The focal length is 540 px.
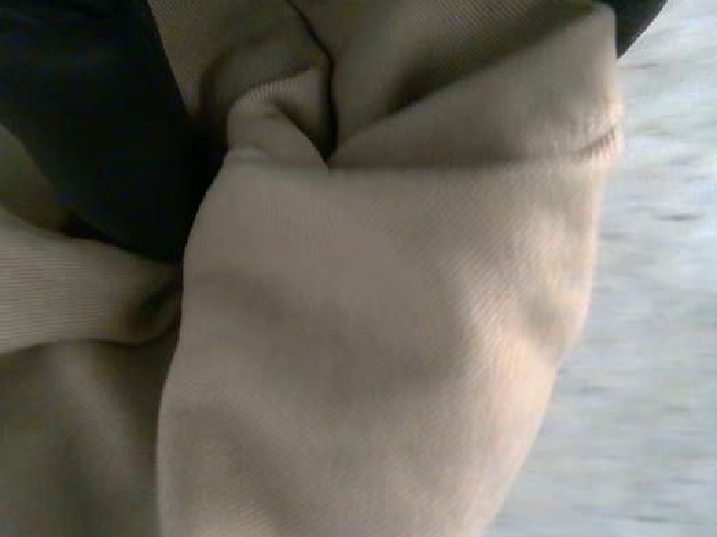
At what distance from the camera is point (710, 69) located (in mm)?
559

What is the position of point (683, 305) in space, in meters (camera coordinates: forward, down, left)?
(0.460, 0.030, -0.267)

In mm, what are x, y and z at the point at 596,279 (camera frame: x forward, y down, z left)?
(480, 9, -205)

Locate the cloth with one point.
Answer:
(342, 312)

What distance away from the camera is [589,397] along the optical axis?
43.8 centimetres

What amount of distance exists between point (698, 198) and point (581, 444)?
249 millimetres

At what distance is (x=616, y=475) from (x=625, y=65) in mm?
413

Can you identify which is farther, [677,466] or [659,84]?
[659,84]

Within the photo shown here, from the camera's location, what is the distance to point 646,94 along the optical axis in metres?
0.557

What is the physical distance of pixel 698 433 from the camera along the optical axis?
16.42 inches

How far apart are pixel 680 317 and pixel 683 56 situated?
0.954 feet

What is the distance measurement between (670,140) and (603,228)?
4.67 inches

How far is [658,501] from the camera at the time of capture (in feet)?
1.316

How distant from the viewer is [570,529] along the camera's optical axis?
0.401 m

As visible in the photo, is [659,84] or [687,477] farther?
[659,84]

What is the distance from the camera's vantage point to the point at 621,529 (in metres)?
0.396

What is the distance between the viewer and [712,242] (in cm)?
48.0

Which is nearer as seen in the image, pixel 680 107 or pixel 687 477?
pixel 687 477
